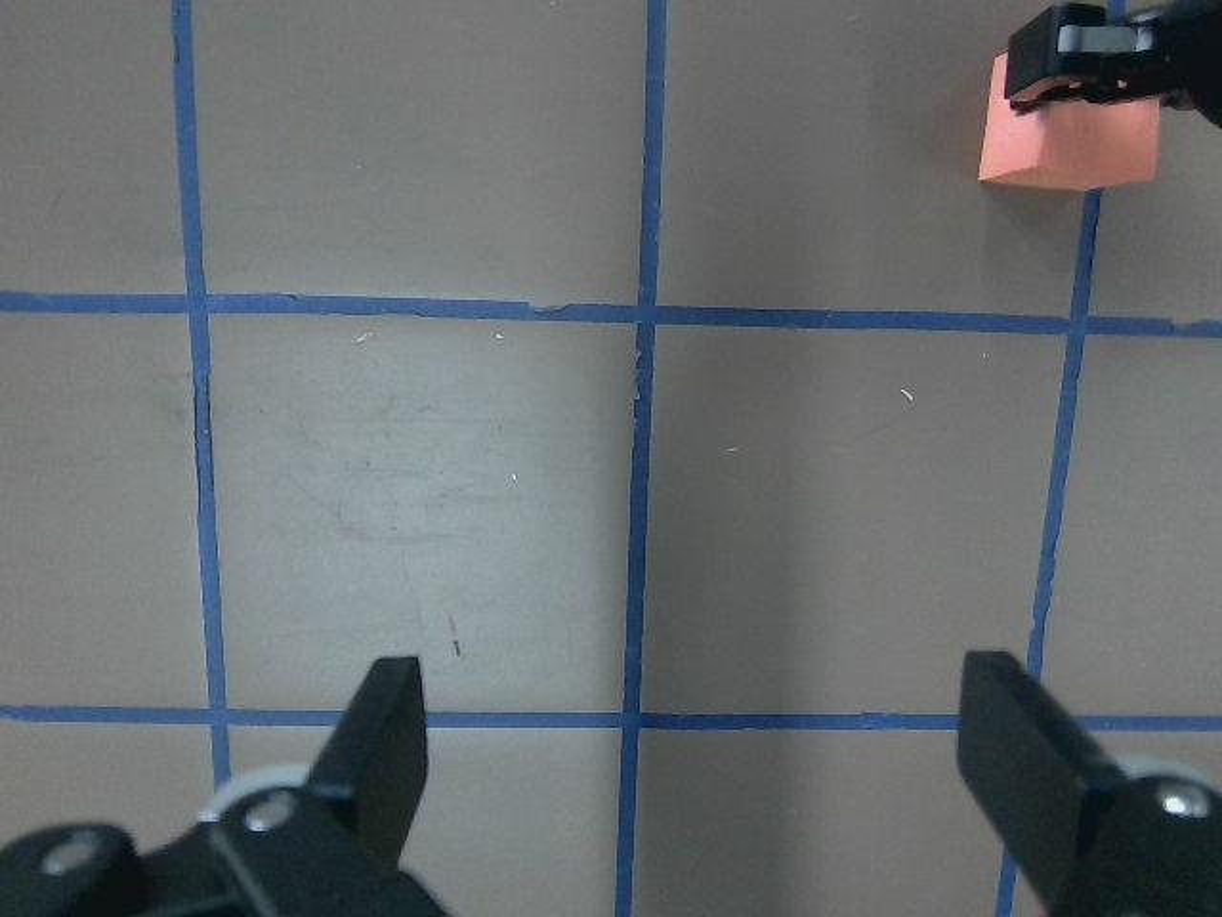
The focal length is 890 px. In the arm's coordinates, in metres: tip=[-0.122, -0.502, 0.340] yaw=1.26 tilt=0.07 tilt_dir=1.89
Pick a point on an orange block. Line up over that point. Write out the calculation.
Orange block: at (1072, 149)
Spot straight below the gripper: (625, 427)
Error right in the picture ~ 0.209 m
Error up in the picture ~ 0.133 m
Picture right, in the arm's axes = (cos(yaw), sin(yaw)) = (cos(1.26), sin(1.26)) = (0.306, 0.952)
Picture up, in the arm's axes = (-sin(yaw), cos(yaw)) = (-0.952, 0.306)
Move = error right * picture right + error up * picture up = 0.209 * (0.306, 0.952) + 0.133 * (-0.952, 0.306) = (-0.063, 0.240) m
New position = tip + move = (-0.122, -0.502) + (-0.063, 0.240) = (-0.185, -0.262) m
Length of the move = sqrt((-0.063)**2 + 0.240**2) = 0.248 m
Already lined up (within 0.02 m)? 0.248 >= 0.02, so no
